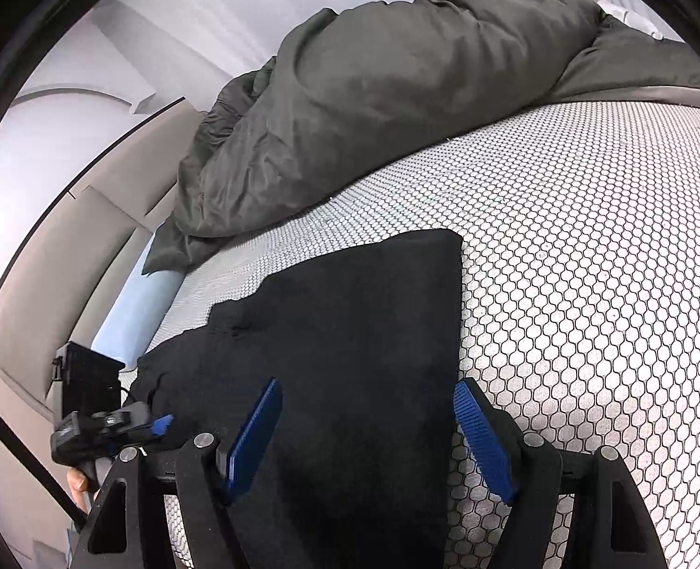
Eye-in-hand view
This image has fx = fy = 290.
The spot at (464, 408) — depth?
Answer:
Around 9.8 cm
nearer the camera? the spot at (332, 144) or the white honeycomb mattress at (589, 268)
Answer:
The white honeycomb mattress at (589, 268)
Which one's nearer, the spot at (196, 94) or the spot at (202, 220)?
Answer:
The spot at (202, 220)
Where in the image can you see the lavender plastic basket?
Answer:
Not in the image
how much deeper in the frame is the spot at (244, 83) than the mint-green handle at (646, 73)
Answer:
No mint-green handle in this image
